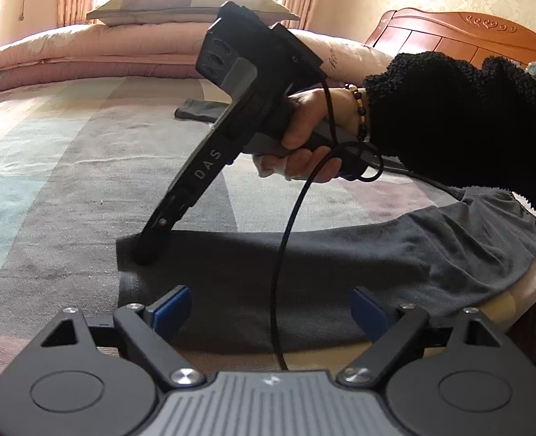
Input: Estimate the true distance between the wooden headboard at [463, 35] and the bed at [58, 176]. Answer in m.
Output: The distance of the wooden headboard at [463, 35] from the bed at [58, 176] is about 1.669 metres.
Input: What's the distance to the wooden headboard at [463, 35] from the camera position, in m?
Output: The camera is separated from the wooden headboard at [463, 35] by 1.003 metres.
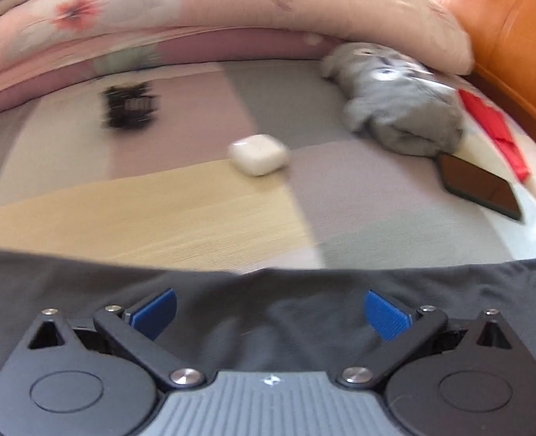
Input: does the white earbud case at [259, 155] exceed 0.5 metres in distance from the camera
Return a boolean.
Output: false
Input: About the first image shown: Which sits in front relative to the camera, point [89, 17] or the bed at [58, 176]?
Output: Of point [89, 17] and the bed at [58, 176], the shallower in depth is the bed at [58, 176].
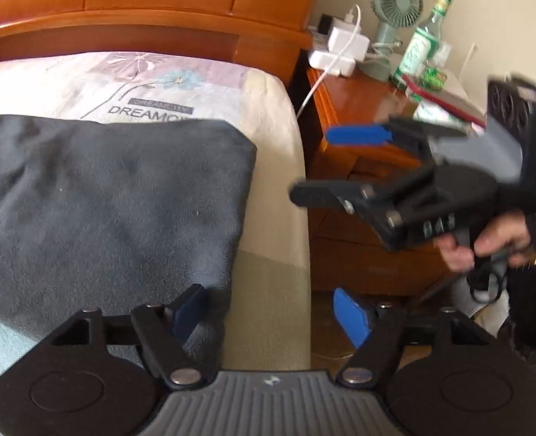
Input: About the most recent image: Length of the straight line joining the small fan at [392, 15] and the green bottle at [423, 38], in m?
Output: The small fan at [392, 15] and the green bottle at [423, 38] are 0.068 metres apart.
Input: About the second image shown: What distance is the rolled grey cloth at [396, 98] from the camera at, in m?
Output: The range from the camera to the rolled grey cloth at [396, 98] is 0.309 metres.
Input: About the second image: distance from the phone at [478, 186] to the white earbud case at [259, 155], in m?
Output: Going straight from the phone at [478, 186] to the white earbud case at [259, 155] covers 0.290 metres.
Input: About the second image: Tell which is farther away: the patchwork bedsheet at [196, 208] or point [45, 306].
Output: Of the patchwork bedsheet at [196, 208] and point [45, 306], the more remote from the camera is the patchwork bedsheet at [196, 208].
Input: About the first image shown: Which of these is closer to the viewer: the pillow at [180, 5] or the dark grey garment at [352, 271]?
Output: Out of the pillow at [180, 5] and the dark grey garment at [352, 271], closest to the camera is the dark grey garment.
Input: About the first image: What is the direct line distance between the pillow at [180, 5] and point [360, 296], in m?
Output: A straight line from the pillow at [180, 5] to point [360, 296] would be 0.986 metres long.
